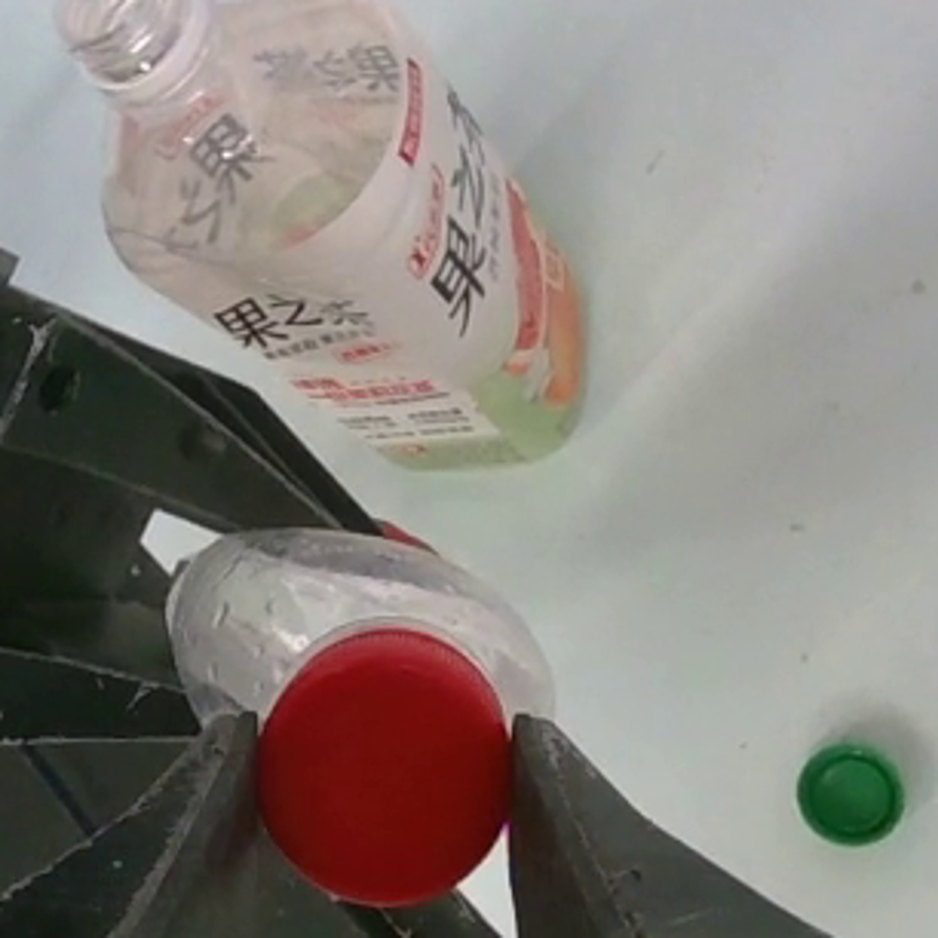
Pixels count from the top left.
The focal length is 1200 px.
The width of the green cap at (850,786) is 2.9 cm.
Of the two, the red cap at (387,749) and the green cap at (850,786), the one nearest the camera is the red cap.
